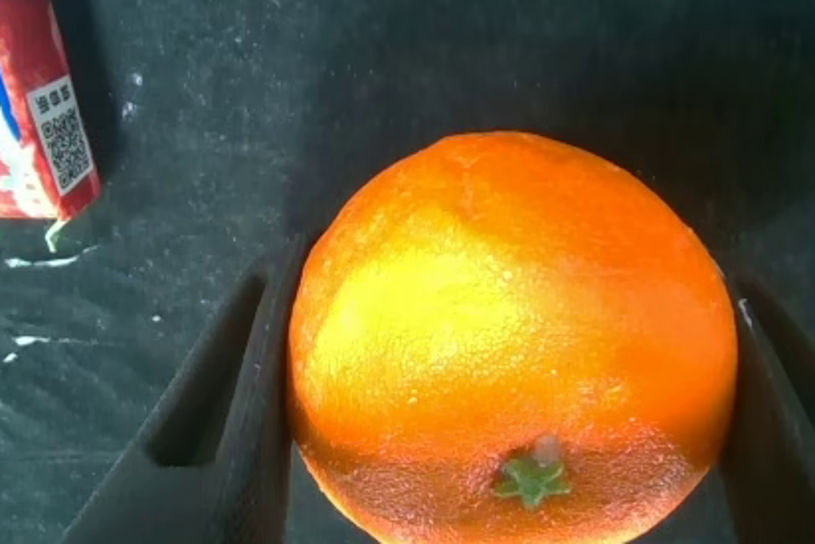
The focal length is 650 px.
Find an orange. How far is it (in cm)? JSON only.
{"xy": [513, 321], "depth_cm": 7.9}
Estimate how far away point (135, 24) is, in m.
0.102
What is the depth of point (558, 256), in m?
0.081
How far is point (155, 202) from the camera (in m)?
0.119
